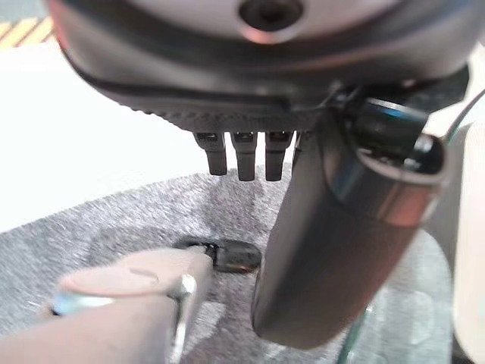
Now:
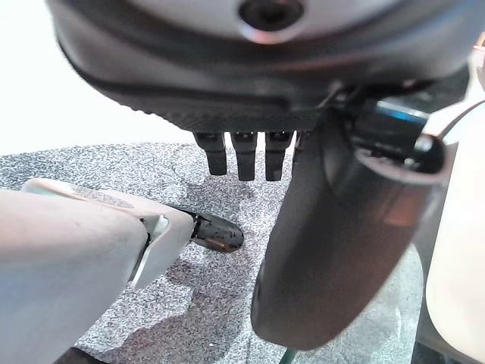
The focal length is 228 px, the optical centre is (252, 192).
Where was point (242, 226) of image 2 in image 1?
[258, 243]
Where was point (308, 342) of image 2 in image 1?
on the gripper
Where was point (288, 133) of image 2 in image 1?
on the gripper
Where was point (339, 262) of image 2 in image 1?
on the gripper
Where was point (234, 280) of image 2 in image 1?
hidden
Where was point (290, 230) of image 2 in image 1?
on the gripper
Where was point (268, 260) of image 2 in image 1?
on the gripper
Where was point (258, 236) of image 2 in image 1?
hidden
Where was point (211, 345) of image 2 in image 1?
out of view
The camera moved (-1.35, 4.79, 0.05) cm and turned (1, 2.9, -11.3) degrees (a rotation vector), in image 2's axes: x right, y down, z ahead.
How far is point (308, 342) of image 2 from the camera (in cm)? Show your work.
Match in image 1: it moves with the camera, so can't triangulate
Depth ≈ 8.7 cm
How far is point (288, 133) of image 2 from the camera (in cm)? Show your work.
Match in image 1: it moves with the camera, so can't triangulate
Depth ≈ 14.1 cm
